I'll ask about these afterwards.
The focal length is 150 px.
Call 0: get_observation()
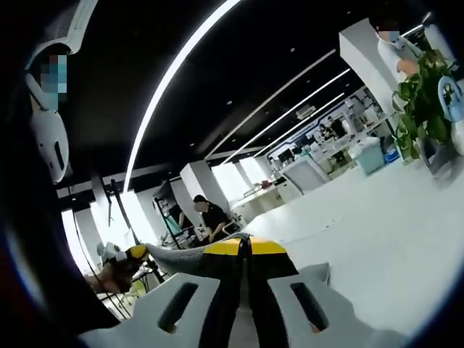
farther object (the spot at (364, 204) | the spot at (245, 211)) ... the spot at (245, 211)
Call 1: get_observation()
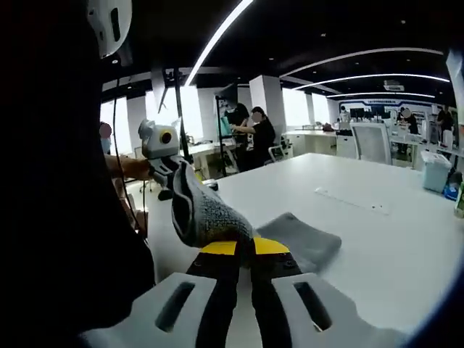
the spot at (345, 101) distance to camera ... 4.94 m
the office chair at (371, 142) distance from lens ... 0.83 m
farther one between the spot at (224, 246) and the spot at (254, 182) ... the spot at (254, 182)
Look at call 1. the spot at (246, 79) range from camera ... 4.32 m
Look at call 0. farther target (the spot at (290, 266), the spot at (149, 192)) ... the spot at (149, 192)
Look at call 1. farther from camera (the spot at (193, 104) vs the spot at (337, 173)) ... the spot at (193, 104)
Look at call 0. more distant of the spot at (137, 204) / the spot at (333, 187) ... the spot at (137, 204)
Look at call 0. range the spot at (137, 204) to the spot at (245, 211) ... 3.21 m
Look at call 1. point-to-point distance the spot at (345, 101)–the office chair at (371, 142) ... 6.01 m
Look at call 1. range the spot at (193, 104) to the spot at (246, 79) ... 1.85 m
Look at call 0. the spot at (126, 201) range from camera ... 3.52 m
